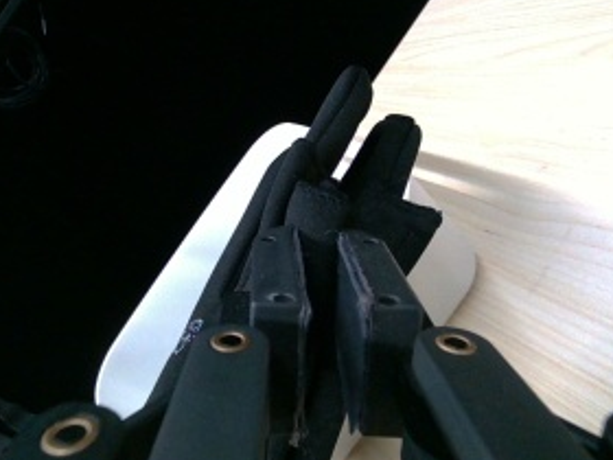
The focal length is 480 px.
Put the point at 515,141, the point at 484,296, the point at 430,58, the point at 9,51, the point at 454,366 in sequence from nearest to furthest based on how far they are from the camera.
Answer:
the point at 454,366 < the point at 484,296 < the point at 515,141 < the point at 430,58 < the point at 9,51

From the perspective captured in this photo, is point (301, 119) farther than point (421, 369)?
Yes

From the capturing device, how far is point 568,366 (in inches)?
9.84

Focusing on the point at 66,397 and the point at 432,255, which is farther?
the point at 66,397

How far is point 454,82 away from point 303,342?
39.7 cm

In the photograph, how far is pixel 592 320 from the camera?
25.4 cm

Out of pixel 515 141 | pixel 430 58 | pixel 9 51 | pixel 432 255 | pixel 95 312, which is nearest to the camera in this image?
pixel 432 255

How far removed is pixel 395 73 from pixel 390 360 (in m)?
0.461

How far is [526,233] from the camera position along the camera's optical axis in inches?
11.96

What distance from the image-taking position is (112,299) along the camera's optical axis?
1.000m

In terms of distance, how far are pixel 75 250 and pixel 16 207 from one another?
0.462 feet

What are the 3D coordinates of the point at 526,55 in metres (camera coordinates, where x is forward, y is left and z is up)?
(0.380, -0.168, 0.134)

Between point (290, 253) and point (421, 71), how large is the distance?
41.7cm

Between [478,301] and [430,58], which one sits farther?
[430,58]

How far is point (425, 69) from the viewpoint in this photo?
461 millimetres

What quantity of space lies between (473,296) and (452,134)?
0.482 ft

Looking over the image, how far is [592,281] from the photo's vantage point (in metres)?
0.263

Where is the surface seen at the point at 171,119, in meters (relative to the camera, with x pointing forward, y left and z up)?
(0.956, 0.277, 0.227)

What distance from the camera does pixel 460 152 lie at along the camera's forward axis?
376mm

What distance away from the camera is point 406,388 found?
74mm

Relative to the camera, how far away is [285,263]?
0.292ft

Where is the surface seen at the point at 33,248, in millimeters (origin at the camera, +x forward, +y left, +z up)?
(904, 543, -37)

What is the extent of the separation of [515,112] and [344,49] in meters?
0.757
